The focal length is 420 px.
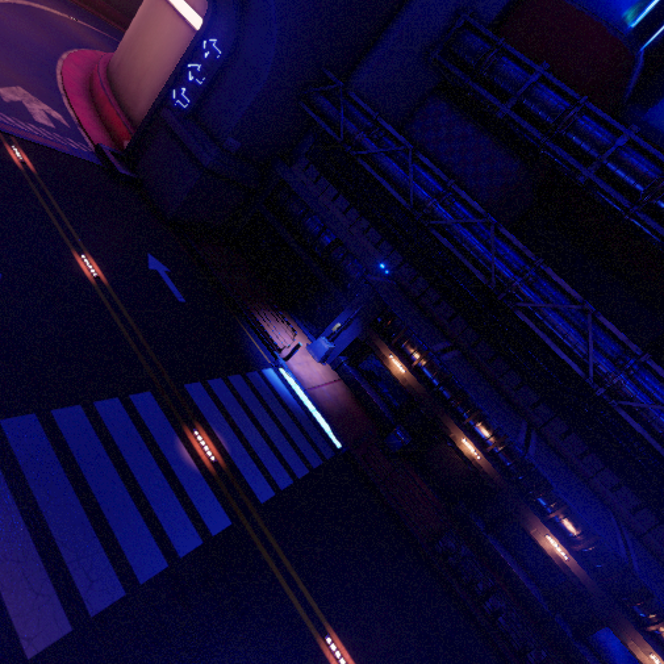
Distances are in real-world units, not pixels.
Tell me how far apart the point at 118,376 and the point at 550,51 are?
2474 centimetres

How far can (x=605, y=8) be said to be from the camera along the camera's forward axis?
19.6 metres

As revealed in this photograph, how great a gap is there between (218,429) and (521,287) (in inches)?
498

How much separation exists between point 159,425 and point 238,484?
9.43ft

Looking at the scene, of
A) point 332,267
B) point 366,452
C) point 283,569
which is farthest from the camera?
point 332,267

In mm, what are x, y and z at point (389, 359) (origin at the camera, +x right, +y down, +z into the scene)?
(2862, 1294, 20726)

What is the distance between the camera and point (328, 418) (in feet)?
60.4

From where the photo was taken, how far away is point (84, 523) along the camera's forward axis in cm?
917

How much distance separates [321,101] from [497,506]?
21.0 m

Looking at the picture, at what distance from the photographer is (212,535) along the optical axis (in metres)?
11.0

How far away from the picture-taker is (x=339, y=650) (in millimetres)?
11203

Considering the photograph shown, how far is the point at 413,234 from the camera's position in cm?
1997

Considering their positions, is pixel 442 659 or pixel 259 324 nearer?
pixel 442 659

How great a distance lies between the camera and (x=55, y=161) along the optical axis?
60.7 feet

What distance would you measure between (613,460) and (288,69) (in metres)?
24.2

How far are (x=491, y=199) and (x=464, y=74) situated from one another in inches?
266

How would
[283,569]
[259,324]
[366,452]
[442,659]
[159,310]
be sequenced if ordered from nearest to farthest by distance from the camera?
1. [283,569]
2. [442,659]
3. [159,310]
4. [366,452]
5. [259,324]

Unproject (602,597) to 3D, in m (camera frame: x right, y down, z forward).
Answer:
(10.81, 10.52, 17.10)

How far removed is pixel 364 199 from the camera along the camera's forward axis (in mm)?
22082

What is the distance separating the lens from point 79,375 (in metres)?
11.6

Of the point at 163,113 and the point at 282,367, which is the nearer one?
the point at 282,367

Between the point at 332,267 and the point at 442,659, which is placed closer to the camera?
the point at 442,659

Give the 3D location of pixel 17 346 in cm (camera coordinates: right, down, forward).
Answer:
(-802, 33, 1096)
